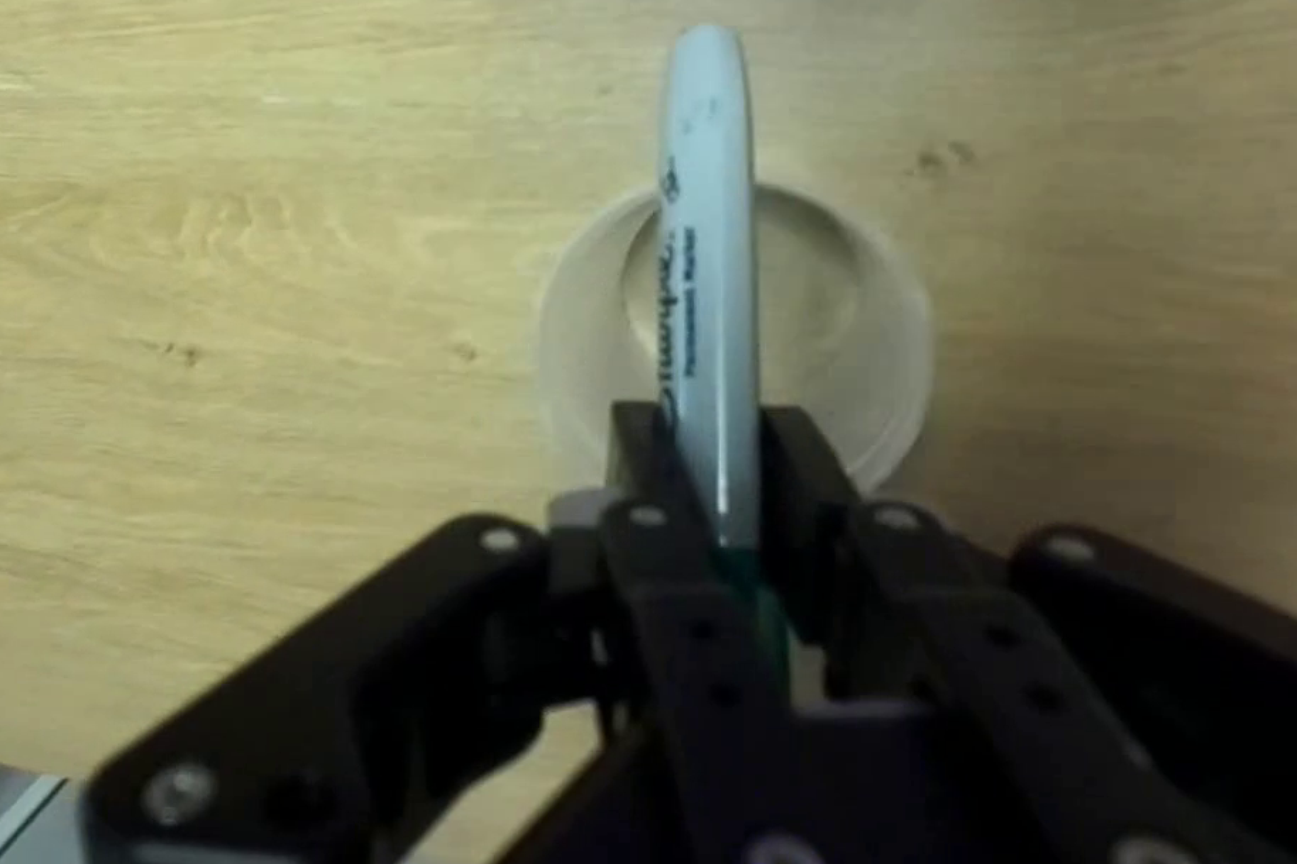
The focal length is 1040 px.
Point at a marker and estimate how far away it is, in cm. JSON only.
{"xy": [711, 250], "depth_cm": 16.0}
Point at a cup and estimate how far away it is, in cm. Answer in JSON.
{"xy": [871, 363], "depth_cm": 33.6}
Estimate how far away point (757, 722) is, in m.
0.086
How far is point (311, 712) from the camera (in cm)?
9.2
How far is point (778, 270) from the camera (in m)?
0.361
